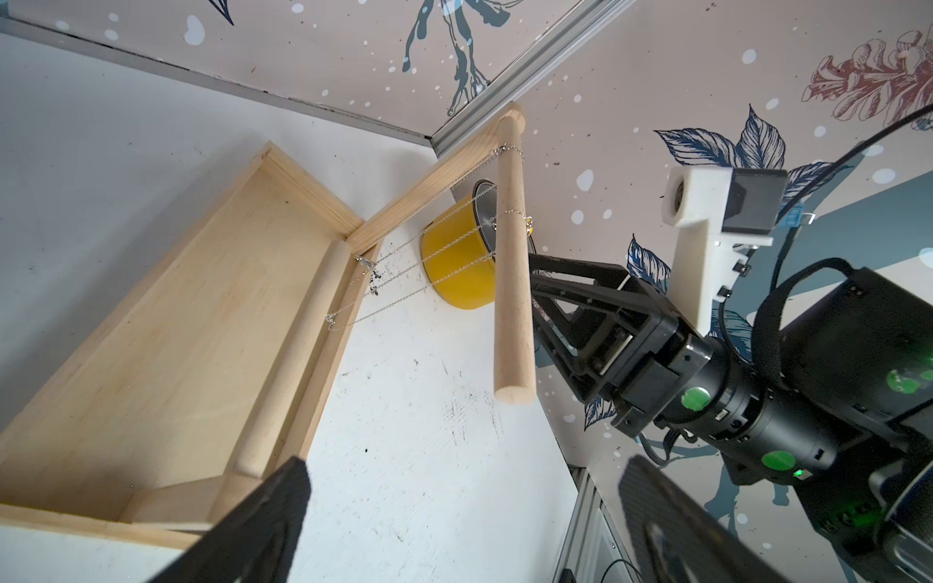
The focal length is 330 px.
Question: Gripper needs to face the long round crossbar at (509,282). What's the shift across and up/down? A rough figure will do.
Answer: Just 2 centimeters to the right and 2 centimeters up.

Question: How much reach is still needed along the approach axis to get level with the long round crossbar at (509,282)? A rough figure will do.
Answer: 8 centimeters along the approach axis.

